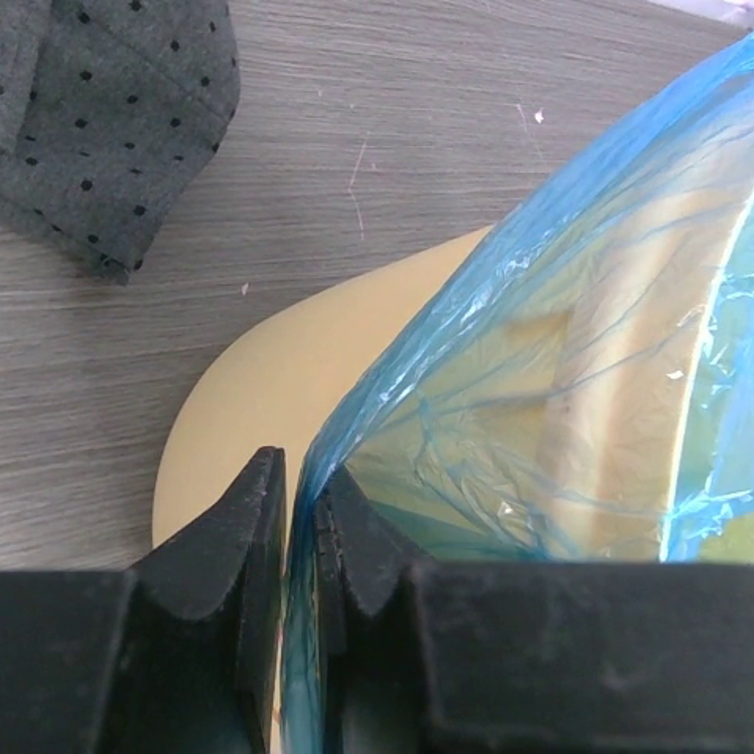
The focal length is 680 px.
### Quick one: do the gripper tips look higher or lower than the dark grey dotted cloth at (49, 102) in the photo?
lower

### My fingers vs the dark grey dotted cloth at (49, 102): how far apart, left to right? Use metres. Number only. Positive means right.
-0.098

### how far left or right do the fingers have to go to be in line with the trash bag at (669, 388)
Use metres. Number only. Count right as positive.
0.057

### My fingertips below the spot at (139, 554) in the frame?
no

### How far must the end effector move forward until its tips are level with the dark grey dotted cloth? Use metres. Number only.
0.171

